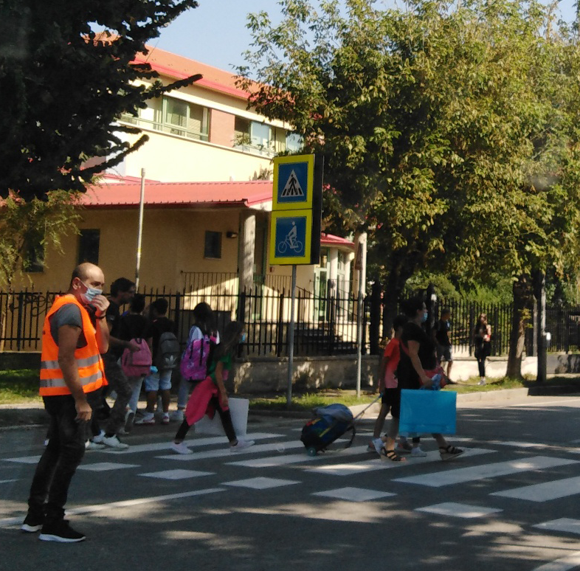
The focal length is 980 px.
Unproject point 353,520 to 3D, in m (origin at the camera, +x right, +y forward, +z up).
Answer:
(0.46, 7.23, -1.73)

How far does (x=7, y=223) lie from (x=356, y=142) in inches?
447

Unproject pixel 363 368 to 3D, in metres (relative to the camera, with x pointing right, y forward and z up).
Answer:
(1.62, 21.70, -1.83)

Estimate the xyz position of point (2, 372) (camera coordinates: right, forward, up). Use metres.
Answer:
(-6.32, 21.61, -1.91)

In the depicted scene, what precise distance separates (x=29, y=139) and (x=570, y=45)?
1621 cm

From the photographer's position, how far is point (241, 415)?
11.0 meters

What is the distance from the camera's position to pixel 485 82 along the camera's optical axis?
1842 centimetres

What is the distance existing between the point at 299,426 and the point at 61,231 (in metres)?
13.5

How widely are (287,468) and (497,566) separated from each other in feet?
13.1

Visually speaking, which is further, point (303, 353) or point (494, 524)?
point (303, 353)

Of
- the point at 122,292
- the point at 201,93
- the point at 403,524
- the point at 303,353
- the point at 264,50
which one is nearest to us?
the point at 403,524

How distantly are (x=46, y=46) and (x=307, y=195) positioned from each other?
246 inches

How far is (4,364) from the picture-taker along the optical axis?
22594 millimetres

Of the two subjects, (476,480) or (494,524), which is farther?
(476,480)

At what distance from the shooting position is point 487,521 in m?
7.32

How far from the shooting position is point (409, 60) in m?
18.2

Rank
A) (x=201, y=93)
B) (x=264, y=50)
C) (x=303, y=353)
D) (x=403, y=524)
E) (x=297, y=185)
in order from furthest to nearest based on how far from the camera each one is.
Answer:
(x=201, y=93), (x=303, y=353), (x=264, y=50), (x=297, y=185), (x=403, y=524)

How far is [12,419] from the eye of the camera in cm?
1341

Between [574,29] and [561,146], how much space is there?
9821 millimetres

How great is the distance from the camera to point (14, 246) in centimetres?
2583

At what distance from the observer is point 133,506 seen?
7.62 meters

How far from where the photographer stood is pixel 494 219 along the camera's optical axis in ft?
61.2

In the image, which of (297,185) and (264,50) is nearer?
(297,185)
